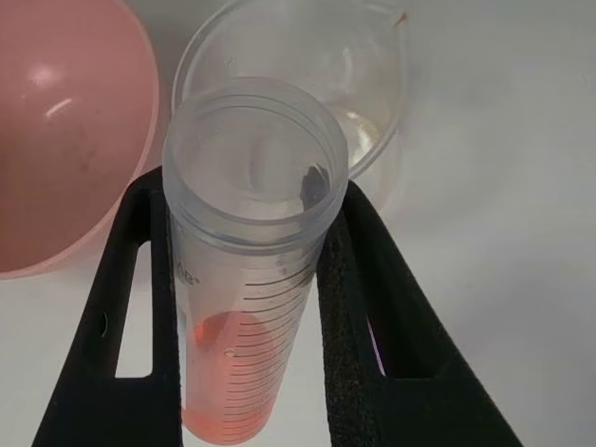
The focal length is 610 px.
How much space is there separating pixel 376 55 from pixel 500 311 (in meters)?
0.134

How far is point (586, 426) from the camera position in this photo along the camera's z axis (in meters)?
0.279

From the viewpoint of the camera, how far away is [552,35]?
312 mm

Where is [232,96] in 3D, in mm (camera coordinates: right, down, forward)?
(-12, -24, 114)

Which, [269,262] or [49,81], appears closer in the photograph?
[269,262]

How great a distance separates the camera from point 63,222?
0.311 meters

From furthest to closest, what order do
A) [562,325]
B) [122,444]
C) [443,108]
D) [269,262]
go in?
[443,108] > [562,325] > [269,262] > [122,444]

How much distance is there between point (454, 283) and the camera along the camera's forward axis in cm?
29.7

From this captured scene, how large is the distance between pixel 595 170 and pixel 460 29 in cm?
9.1

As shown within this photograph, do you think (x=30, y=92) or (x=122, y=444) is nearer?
(x=122, y=444)

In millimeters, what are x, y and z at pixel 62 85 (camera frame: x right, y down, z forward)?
(-132, -78, 325)

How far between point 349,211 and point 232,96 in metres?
0.030

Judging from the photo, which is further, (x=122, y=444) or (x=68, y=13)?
(x=68, y=13)

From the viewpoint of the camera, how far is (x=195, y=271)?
0.113 meters

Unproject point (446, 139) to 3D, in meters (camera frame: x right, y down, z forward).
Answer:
(0.069, -0.041, 0.310)

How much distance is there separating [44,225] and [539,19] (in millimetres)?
268

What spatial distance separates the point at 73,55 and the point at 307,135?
0.801 feet

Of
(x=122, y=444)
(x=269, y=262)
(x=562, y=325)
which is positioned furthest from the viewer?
(x=562, y=325)

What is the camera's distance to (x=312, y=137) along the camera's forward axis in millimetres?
115

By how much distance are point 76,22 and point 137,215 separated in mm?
222

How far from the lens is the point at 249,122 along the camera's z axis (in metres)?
0.116

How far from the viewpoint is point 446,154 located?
12.15 inches

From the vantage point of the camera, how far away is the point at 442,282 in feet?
0.978
